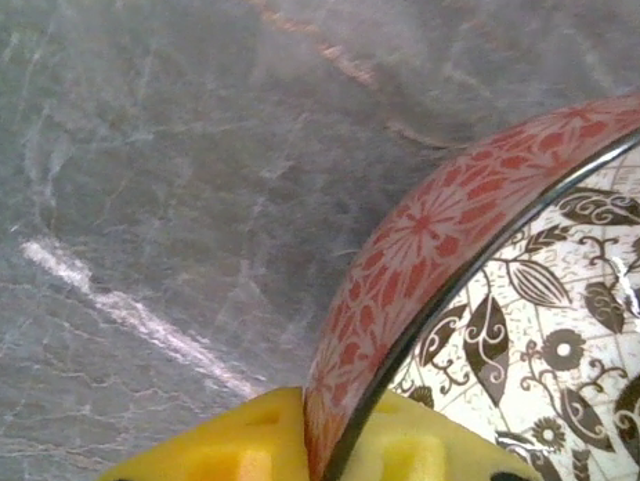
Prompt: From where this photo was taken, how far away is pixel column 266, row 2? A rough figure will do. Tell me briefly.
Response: Its depth is about 110 millimetres.

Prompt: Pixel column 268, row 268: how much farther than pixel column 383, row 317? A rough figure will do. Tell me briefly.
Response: About 62 millimetres.

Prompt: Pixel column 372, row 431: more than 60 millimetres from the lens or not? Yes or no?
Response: yes

